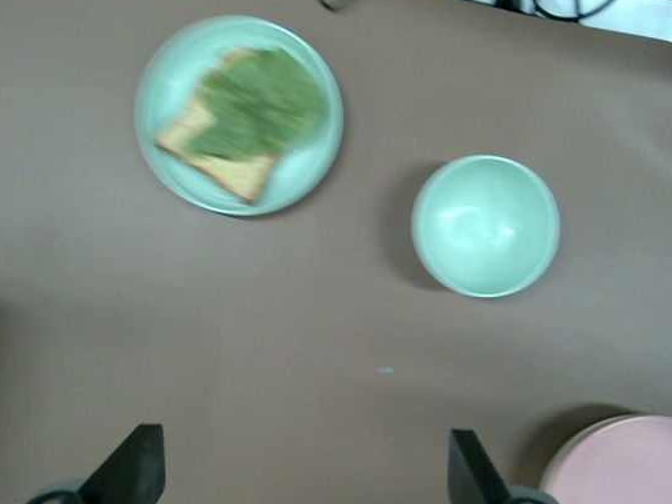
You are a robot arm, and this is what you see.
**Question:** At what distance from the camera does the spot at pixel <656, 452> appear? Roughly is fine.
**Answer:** Looks like 48 centimetres.

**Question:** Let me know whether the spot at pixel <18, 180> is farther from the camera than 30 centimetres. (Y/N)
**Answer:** Y.

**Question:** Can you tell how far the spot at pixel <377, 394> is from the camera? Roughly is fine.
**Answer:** It's roughly 50 centimetres from the lens.

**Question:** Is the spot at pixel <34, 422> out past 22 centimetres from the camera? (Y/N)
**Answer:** Y.

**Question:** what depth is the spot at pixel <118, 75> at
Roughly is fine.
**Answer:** The depth is 52 centimetres.

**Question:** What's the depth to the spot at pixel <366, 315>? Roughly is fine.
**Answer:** Approximately 51 centimetres.

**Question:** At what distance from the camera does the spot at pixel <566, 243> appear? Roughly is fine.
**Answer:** Around 51 centimetres.

